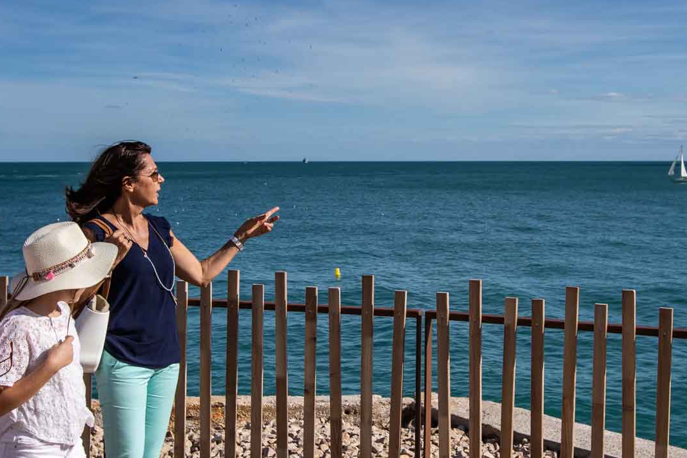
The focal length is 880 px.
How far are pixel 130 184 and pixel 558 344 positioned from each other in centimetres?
1401

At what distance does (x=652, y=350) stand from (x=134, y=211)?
13586mm

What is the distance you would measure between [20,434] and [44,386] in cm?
18

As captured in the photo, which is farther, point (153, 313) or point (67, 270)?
point (153, 313)

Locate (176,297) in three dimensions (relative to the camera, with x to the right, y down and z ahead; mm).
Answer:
(-1059, 430, 5695)

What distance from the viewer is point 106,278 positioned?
12.0 feet

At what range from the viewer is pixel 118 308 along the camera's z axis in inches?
164

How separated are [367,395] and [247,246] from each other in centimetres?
3512

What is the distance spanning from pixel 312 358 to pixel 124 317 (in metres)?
1.42

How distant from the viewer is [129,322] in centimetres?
415

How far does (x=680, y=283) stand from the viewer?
29.8 m

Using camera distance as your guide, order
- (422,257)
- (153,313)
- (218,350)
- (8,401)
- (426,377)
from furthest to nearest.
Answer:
(422,257) > (218,350) > (426,377) > (153,313) > (8,401)

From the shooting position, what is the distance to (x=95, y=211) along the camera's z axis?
165 inches

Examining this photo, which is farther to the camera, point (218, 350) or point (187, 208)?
point (187, 208)

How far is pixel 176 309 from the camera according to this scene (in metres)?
5.11

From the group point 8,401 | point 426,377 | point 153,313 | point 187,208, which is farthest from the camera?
point 187,208

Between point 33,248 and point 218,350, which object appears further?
point 218,350

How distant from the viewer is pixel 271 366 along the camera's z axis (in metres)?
18.6

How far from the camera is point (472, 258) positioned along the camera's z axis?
37.6 m

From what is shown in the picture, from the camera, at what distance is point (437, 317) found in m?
5.00

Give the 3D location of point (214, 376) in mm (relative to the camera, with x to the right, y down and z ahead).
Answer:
(-2178, 2500, 15262)

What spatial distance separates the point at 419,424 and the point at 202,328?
4.76ft

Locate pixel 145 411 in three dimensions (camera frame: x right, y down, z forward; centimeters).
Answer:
(-95, 87, 433)
